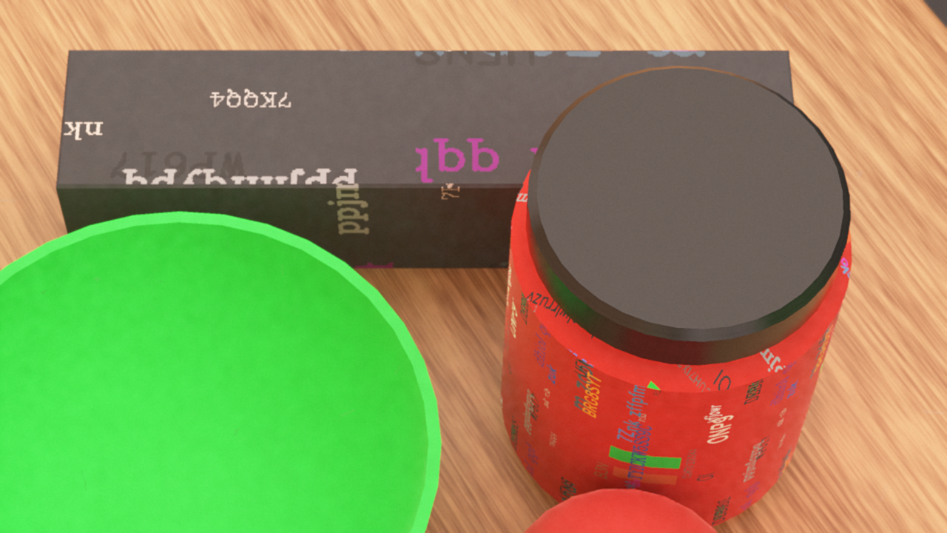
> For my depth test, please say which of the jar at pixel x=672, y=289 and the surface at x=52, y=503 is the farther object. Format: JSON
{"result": "surface at x=52, y=503"}
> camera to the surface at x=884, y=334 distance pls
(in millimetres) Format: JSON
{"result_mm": 616}
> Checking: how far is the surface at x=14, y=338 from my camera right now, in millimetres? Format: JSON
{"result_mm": 573}
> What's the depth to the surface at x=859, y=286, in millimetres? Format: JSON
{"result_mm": 624}
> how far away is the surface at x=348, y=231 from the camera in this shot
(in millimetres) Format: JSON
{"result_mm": 606}
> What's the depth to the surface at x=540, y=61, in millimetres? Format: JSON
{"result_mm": 607}
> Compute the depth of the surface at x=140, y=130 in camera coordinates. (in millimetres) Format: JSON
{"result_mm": 594}
